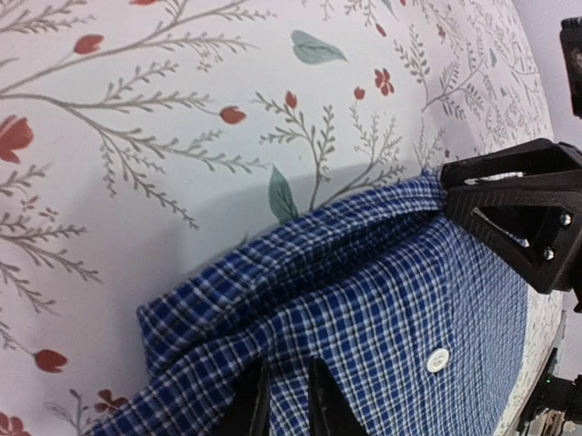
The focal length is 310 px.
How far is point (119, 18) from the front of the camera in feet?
0.287

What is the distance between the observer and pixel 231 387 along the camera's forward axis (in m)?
0.084

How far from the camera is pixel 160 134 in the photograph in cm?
9.7

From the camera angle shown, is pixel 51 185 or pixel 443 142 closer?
pixel 51 185

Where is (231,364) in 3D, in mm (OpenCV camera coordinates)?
(-17, 45, 85)

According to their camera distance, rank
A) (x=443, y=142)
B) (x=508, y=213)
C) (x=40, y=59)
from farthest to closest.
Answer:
1. (x=443, y=142)
2. (x=508, y=213)
3. (x=40, y=59)

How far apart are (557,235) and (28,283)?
0.222 m

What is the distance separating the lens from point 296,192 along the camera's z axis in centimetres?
12.4

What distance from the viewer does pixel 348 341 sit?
10.2 cm

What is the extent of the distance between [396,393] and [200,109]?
139 mm

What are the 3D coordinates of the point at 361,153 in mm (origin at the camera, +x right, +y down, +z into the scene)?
(35, -29, 143)

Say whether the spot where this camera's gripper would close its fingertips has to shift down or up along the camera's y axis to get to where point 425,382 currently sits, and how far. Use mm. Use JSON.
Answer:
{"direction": "down", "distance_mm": 27}

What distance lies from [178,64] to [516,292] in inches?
9.99

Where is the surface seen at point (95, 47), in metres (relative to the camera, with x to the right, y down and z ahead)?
(-0.068, -0.059, 0.084)

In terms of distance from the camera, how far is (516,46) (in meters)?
0.321

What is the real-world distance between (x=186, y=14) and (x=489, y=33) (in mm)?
341

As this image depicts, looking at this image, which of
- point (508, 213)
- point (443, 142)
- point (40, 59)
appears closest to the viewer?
point (40, 59)

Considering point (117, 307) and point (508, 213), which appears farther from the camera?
point (508, 213)

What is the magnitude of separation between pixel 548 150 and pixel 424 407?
15.7 cm

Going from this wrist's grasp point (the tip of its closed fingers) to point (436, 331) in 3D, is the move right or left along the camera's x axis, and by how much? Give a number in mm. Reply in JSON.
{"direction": "right", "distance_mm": 66}

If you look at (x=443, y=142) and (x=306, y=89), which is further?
(x=443, y=142)

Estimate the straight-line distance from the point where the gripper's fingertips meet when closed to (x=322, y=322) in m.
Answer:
0.020

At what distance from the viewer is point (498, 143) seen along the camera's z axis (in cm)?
23.8

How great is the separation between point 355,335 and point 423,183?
8.7cm

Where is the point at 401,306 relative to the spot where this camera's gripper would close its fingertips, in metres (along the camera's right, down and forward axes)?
(0.043, -0.016, 0.017)

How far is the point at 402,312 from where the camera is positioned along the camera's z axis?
0.111m

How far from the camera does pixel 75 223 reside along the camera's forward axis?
3.26 inches
